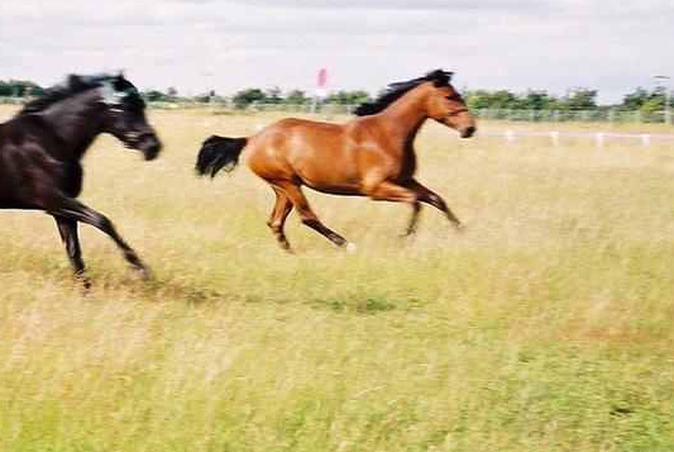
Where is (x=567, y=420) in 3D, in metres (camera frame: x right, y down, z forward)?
(1.57, 1.34, 7.36)

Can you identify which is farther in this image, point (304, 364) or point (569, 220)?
point (569, 220)

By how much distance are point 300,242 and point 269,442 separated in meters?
8.68

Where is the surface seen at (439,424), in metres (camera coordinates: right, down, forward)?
(0.65, 1.28, 6.78)

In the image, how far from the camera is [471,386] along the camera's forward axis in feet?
25.5

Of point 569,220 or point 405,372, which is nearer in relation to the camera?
point 405,372

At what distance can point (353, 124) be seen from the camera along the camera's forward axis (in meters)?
14.1

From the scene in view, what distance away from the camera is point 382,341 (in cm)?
910

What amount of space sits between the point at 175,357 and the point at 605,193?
16.7m

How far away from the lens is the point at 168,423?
5998 mm

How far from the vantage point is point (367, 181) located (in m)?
13.7

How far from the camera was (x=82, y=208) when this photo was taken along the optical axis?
9938 millimetres

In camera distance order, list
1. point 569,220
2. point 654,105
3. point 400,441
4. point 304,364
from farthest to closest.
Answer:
1. point 654,105
2. point 569,220
3. point 304,364
4. point 400,441

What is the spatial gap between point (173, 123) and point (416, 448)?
4220 centimetres

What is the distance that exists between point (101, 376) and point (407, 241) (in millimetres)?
7890

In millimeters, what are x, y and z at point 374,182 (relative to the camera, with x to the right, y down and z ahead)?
(474, -551, 13665)

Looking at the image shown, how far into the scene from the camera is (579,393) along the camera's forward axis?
8.15 m

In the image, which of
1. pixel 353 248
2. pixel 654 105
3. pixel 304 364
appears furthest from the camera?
pixel 654 105

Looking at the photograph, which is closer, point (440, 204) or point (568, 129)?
point (440, 204)

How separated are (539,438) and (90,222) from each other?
4774mm

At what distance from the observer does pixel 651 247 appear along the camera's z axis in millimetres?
14672

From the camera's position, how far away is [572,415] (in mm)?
7516

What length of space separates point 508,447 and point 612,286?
576 cm
